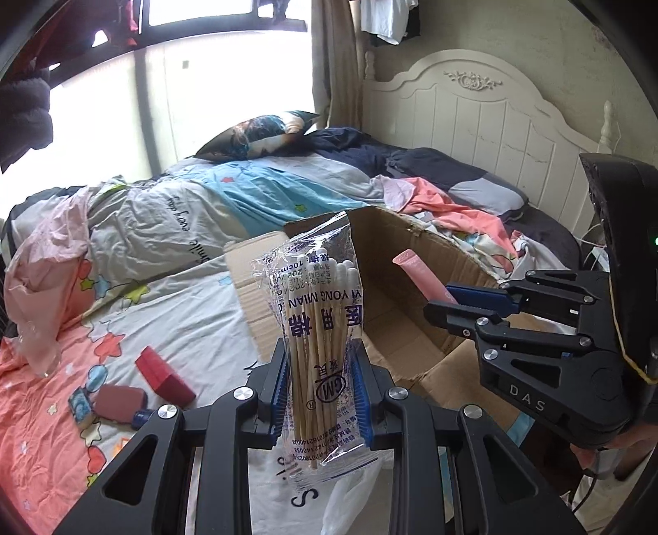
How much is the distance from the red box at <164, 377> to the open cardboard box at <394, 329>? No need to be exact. Straight line: 336 mm.
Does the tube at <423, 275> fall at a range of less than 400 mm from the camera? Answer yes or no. Yes
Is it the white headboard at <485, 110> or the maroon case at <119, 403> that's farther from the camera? The white headboard lies farther out.
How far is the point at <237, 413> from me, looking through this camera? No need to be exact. Estimated at 68 mm.
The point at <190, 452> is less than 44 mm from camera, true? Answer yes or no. No
